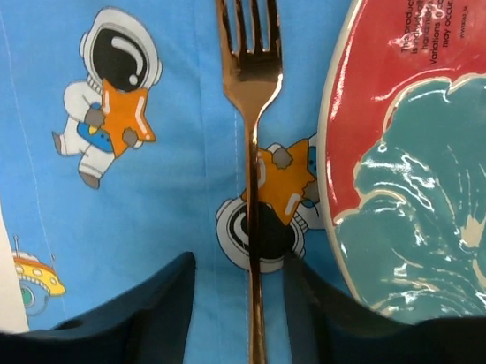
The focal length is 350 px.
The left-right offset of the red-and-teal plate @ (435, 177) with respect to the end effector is 0.066 metres right.
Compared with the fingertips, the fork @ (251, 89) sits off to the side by 0.006 metres right.
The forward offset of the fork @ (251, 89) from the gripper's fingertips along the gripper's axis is 0.040 metres.
